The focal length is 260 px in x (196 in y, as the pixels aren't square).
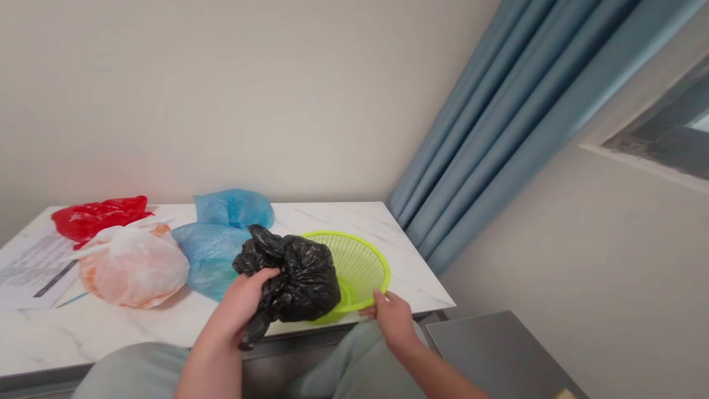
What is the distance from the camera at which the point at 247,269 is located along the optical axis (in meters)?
0.346

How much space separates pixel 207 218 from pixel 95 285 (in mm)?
334

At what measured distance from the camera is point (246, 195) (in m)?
0.882

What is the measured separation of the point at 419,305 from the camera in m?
0.770

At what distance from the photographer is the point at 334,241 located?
0.692 metres

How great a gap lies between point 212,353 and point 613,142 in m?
0.915

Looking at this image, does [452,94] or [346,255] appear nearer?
[346,255]

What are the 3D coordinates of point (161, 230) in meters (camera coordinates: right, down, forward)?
(-0.473, 0.100, 0.585)

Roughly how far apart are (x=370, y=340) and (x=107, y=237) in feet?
2.113

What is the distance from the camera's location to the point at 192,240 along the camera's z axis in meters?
0.626

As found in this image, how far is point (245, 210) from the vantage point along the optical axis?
818 mm

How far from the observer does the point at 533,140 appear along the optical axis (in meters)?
0.583

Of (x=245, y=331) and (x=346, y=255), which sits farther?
(x=346, y=255)

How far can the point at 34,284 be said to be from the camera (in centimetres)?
57.1

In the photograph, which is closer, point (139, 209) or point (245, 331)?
point (245, 331)

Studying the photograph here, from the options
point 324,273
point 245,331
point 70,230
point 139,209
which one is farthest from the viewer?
point 139,209

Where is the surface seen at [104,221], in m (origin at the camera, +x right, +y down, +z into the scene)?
(-0.647, 0.076, 0.606)

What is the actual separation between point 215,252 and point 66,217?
43.0 centimetres

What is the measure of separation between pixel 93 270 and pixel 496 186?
0.949 m

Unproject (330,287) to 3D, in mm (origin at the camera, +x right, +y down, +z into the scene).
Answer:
(-36, 168, 367)

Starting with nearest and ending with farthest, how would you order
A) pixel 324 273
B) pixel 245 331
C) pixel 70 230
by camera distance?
pixel 245 331 < pixel 324 273 < pixel 70 230

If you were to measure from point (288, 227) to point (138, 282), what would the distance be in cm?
46.8

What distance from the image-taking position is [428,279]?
852 millimetres
